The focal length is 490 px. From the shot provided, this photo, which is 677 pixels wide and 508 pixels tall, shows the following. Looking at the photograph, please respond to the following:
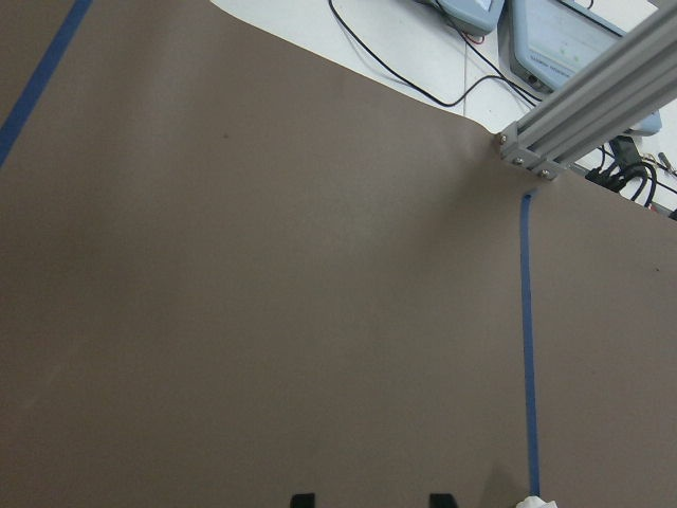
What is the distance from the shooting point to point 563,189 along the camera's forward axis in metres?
0.500

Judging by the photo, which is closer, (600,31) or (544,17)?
(544,17)

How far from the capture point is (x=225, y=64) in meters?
0.378

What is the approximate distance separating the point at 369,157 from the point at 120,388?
0.253 m

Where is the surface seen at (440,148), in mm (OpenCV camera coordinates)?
(92, -98, 447)

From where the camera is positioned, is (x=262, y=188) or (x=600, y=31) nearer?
(x=262, y=188)

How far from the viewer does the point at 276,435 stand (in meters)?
0.294

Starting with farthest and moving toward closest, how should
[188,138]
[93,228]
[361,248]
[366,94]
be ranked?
1. [366,94]
2. [361,248]
3. [188,138]
4. [93,228]

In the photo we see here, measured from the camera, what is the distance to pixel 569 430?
1.283 feet

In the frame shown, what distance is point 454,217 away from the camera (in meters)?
0.422

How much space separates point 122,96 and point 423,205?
240 mm

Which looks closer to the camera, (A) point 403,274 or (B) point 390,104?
(A) point 403,274

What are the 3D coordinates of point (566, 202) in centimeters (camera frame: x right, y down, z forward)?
(22.9, -5.5, 49.5)

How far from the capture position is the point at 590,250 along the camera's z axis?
0.485 metres

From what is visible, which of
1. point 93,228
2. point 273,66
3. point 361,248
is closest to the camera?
point 93,228

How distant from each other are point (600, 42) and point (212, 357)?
0.845 m

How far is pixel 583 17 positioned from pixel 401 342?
2.490 ft

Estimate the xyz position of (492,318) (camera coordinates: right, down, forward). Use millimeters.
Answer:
(124, 50, 399)

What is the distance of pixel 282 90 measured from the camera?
0.393 meters

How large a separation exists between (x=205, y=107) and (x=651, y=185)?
67.9 centimetres

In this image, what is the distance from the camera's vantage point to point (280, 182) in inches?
14.20

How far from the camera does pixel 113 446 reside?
25.7cm

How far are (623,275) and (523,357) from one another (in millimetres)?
178
